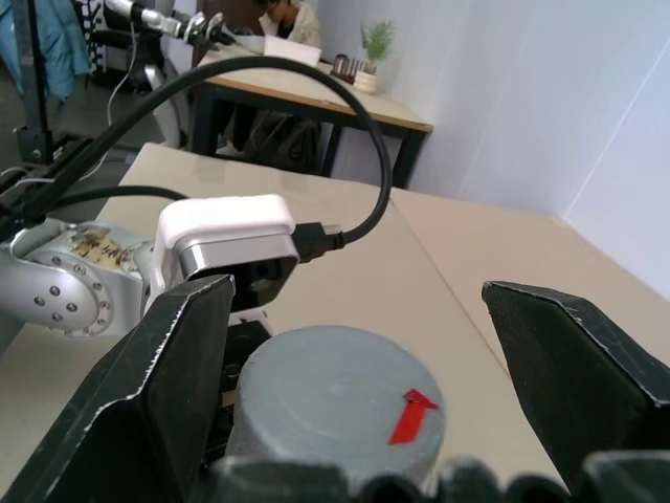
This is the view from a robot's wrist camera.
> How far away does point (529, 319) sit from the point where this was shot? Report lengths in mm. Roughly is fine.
~83 mm
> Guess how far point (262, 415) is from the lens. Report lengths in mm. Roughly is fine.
~75 mm
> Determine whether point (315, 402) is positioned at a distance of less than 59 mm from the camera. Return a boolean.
false
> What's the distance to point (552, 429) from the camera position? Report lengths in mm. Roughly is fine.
~76 mm
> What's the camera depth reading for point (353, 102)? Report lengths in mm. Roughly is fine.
~213 mm
